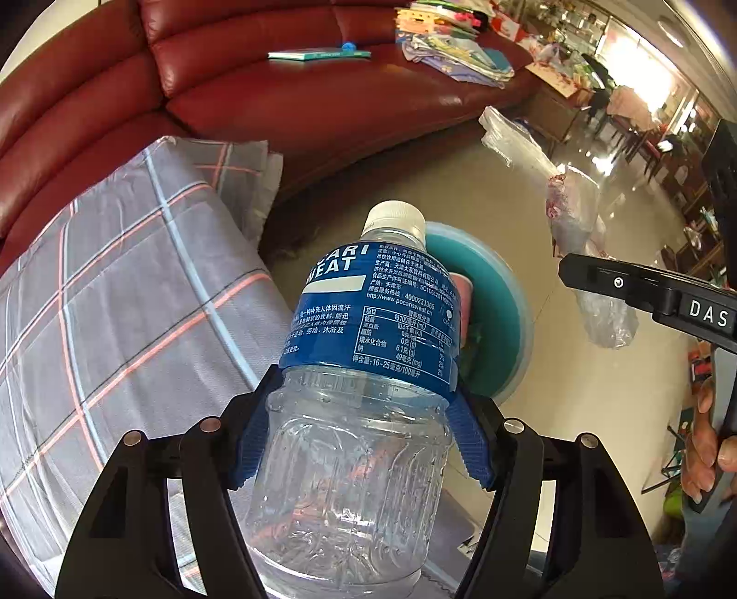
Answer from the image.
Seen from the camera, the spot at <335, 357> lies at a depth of 8.0 cm.
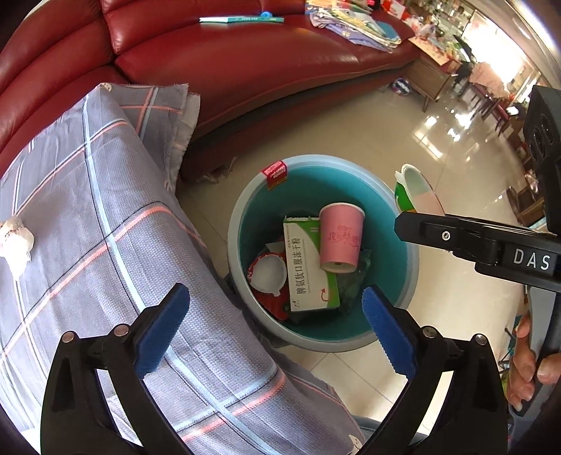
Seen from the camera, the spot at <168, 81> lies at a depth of 33.3 cm.
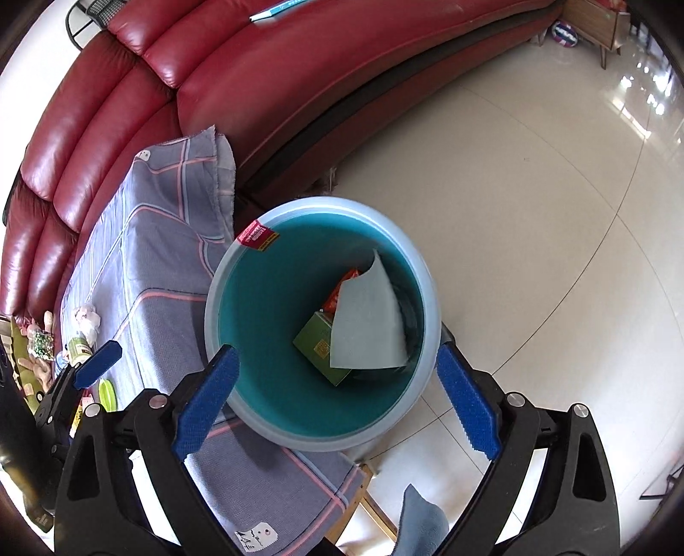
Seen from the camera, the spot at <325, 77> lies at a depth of 38.0 cm.
